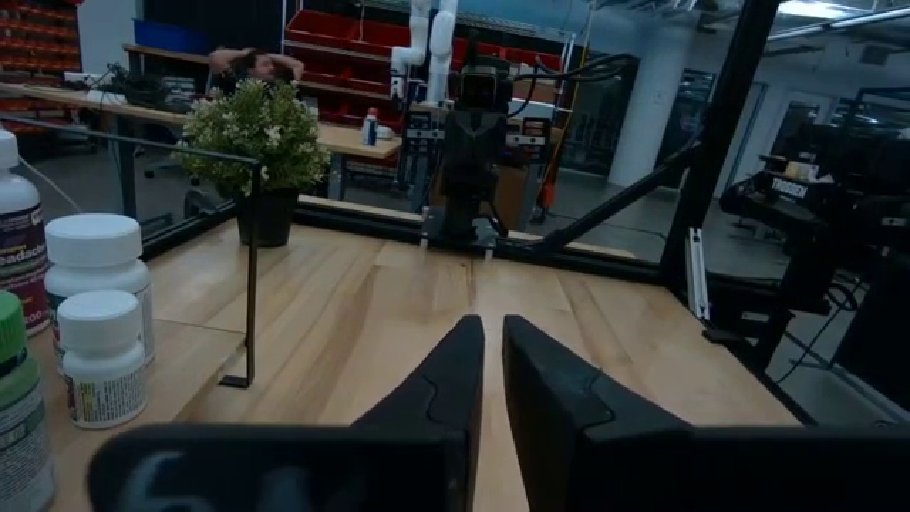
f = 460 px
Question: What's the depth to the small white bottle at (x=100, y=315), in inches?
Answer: ~9.0 in.

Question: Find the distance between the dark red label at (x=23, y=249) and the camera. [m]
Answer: ~0.285 m.

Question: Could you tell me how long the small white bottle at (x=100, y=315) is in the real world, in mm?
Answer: ~74 mm.

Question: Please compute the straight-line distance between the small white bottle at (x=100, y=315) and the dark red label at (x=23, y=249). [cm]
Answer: ~11.4 cm.

